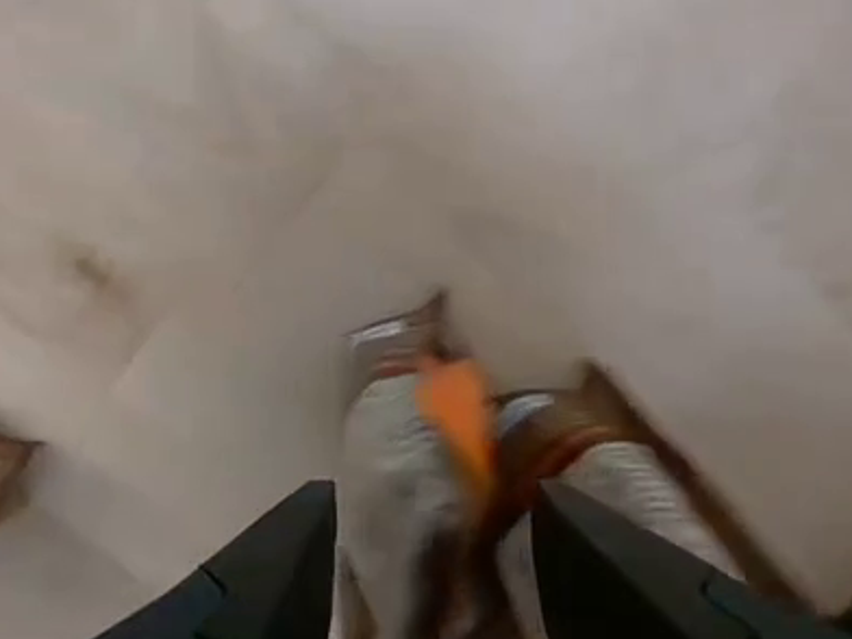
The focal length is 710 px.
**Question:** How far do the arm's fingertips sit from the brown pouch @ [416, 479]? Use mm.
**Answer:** 12 mm

